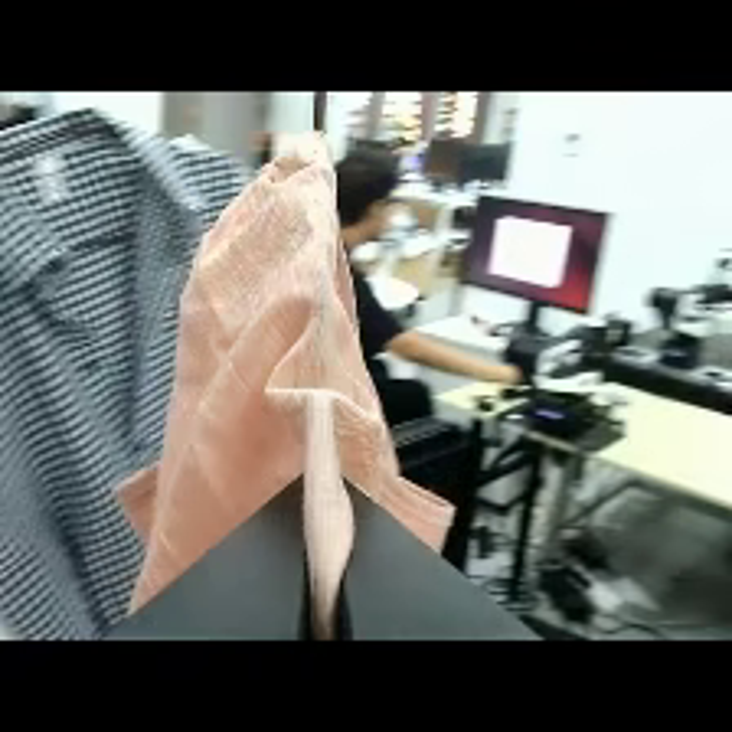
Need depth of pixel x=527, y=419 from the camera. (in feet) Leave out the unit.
7.9
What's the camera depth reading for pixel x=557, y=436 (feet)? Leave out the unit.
7.8
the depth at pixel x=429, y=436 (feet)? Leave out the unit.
8.3
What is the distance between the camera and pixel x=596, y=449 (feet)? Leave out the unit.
7.8
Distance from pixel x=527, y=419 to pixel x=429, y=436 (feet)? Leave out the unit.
1.1
